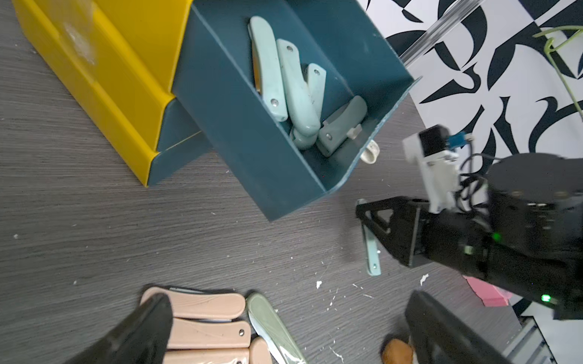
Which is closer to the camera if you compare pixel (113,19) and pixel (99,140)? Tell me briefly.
Pixel (113,19) is closer to the camera.
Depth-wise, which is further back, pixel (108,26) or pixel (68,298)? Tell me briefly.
My answer is pixel (68,298).
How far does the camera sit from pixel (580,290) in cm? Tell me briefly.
Maybe 19.9 cm.
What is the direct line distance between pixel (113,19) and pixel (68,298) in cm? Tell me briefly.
Around 20.7 cm.
